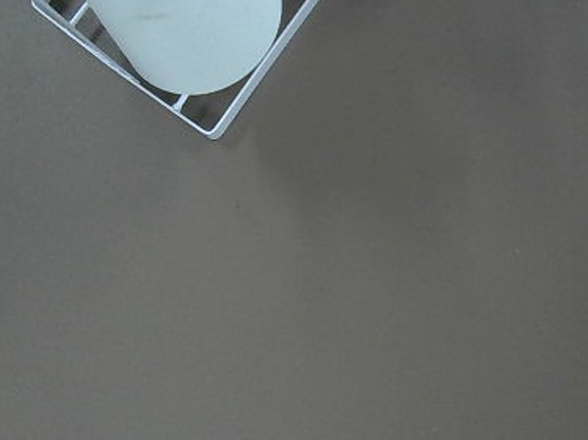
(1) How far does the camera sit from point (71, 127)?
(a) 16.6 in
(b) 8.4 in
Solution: (a)
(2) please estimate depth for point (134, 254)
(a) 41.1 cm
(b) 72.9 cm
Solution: (a)
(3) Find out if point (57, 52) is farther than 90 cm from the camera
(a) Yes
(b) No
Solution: (b)
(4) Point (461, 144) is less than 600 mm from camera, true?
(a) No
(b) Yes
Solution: (b)
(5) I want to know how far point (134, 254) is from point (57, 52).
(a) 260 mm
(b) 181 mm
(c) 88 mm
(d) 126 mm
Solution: (d)
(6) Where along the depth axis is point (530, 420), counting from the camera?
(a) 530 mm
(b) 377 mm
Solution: (b)
